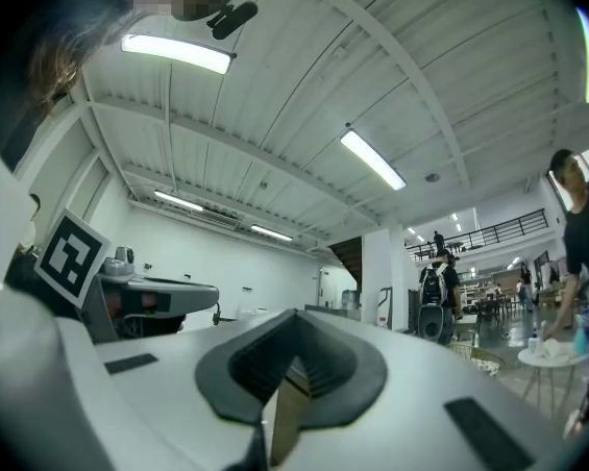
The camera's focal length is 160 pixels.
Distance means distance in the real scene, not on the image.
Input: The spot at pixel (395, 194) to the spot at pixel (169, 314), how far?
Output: 3.15 m
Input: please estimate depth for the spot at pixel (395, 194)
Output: 2.47 m
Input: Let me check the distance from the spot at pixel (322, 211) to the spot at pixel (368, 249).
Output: 1.46 m
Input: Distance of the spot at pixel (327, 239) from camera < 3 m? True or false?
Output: false
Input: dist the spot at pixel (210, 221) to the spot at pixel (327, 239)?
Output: 3.33 m
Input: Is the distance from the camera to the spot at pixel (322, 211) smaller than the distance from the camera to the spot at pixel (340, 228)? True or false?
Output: true
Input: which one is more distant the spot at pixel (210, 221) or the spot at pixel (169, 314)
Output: the spot at pixel (210, 221)
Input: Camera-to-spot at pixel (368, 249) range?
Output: 3.53 m
